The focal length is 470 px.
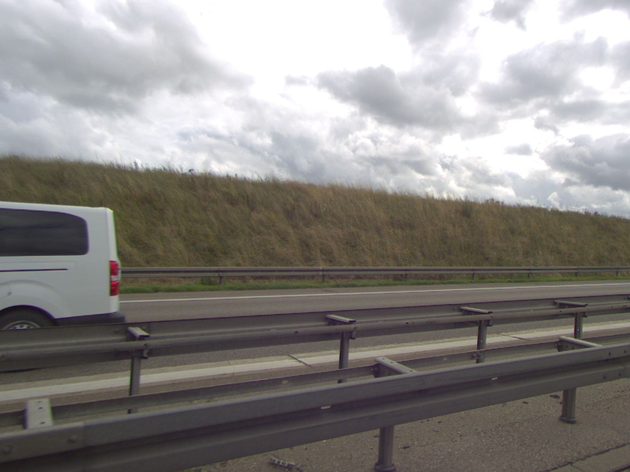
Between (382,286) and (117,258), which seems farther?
(382,286)

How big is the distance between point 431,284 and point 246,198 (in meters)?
14.5

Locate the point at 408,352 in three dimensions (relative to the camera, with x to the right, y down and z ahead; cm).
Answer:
(129, 154, 640)

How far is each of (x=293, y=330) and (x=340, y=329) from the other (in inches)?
21.4

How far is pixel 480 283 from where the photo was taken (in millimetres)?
18109

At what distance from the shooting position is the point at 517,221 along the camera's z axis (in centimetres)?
3936

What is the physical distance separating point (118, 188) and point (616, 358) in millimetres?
25168

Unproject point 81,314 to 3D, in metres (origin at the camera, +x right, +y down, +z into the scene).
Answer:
(-2.72, 0.89, 5.71)

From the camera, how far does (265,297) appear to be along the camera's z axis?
6789 millimetres

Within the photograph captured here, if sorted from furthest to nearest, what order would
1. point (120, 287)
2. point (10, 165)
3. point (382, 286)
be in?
point (10, 165)
point (382, 286)
point (120, 287)

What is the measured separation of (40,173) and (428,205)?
25301 millimetres

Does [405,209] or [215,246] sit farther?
[405,209]

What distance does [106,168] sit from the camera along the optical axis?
26926mm

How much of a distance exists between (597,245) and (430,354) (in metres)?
39.4

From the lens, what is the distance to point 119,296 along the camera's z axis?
589 centimetres

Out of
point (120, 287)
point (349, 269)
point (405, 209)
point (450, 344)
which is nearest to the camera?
point (120, 287)

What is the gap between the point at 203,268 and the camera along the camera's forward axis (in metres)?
6.38

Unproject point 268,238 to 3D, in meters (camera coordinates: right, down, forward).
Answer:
(-0.66, 0.04, 6.86)

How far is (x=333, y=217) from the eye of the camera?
1172 inches

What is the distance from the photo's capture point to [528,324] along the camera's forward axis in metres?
8.74

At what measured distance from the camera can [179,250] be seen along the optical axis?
6.29 metres

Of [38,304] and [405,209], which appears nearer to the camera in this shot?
[38,304]

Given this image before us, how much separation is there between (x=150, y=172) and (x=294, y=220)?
28.3 feet
